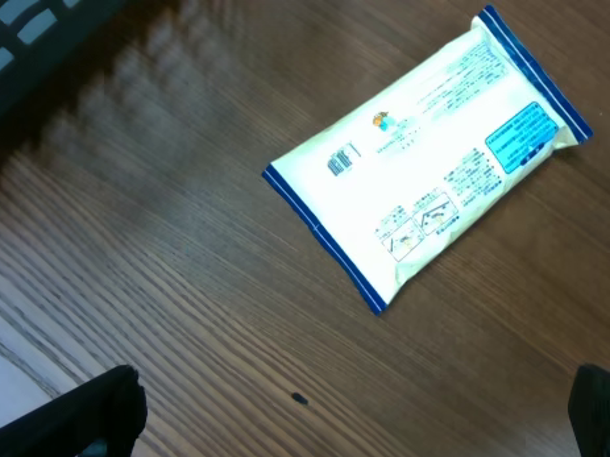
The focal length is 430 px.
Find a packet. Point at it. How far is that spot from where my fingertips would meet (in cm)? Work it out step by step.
Where the fingertips would meet: at (352, 389), depth ≈ 9.5 cm
Packet: at (393, 179), depth ≈ 32.6 cm
Ahead = object depth − fingertip depth = 32.6 − 9.5 = 23.1 cm
Right of the fingertips ≈ 2.9 cm
Down from the fingertips ≈ -7.9 cm
Total distance = √(ahead² + right² + down²) = √(23.1² + 2.9² + (-7.9)²) = 24.6 cm
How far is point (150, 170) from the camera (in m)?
0.322
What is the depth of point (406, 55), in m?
0.369
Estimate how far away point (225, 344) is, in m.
0.310
